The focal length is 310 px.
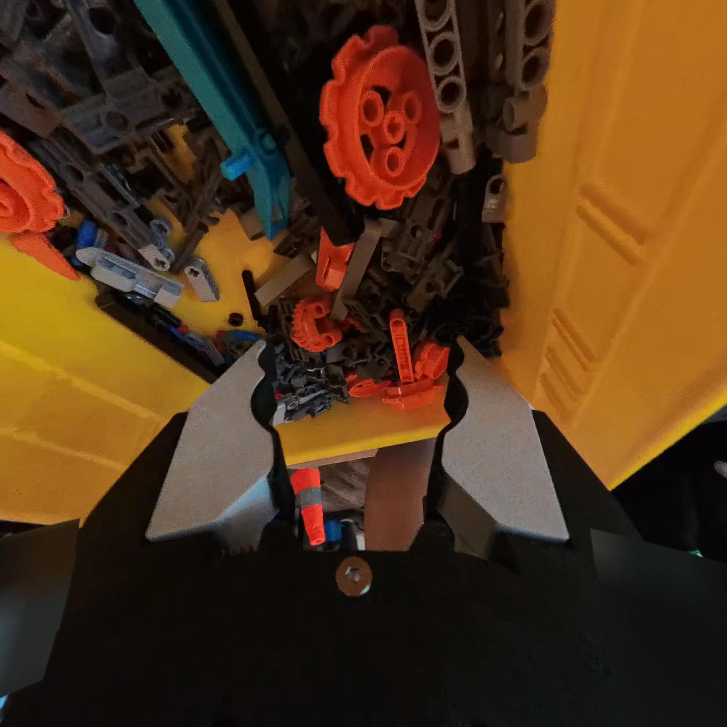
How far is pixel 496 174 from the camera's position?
0.365ft

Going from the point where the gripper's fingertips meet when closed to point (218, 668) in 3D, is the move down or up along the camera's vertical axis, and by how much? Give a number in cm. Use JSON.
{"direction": "down", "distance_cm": 5.5}

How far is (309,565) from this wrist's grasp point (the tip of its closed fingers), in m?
0.113

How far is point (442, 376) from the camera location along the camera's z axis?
0.192 m

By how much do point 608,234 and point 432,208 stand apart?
0.062m

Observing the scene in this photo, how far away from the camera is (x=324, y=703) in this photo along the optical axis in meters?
0.038

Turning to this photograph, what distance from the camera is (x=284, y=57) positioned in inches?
3.03

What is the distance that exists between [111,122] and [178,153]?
2.6cm

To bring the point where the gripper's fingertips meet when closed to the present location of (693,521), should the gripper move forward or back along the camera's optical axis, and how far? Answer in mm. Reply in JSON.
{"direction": "forward", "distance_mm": 121}

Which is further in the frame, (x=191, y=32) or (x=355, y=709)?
(x=191, y=32)

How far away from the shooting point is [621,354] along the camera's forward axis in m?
0.086

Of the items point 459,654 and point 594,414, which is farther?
point 594,414

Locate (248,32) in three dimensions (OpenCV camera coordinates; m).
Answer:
(-0.026, -0.075, 0.069)

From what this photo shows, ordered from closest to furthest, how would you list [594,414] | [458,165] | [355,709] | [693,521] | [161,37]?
[355,709]
[161,37]
[458,165]
[594,414]
[693,521]

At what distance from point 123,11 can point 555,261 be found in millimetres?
134

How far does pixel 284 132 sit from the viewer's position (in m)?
0.082

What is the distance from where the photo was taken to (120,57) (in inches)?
3.09

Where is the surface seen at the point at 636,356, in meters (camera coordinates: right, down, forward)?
(0.072, -0.002, 0.081)

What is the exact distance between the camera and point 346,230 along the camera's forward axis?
99 mm

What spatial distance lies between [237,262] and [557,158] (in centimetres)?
12.8

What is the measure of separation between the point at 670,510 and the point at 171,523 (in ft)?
1.344

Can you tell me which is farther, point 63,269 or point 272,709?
point 63,269

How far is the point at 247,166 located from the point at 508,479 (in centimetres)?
10.5

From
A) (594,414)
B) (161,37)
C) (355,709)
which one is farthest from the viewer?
(594,414)

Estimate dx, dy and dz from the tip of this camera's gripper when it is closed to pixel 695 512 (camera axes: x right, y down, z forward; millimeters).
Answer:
(302, 150, 124)

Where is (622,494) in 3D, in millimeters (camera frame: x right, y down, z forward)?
(269, 136, 317)

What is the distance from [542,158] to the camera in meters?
0.088
